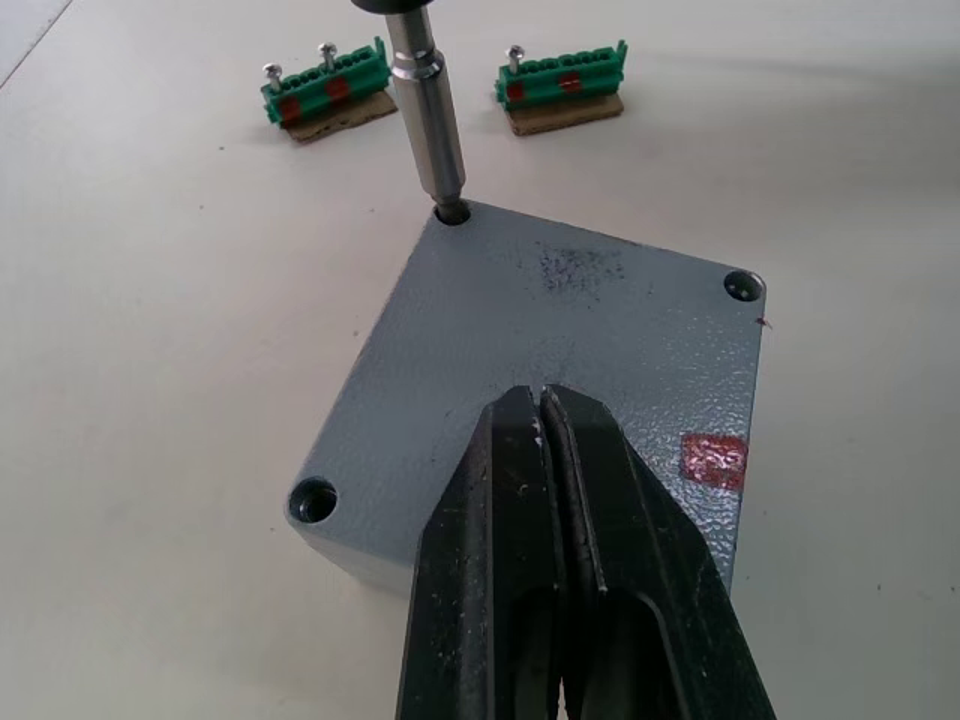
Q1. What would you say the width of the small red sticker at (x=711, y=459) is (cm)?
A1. Roughly 1.1 cm.

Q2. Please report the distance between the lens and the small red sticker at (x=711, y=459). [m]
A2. Roughly 0.101 m.

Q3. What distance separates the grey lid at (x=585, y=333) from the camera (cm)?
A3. Roughly 11.3 cm.

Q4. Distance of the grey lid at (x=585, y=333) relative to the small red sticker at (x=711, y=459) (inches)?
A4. Roughly 1.3 in.

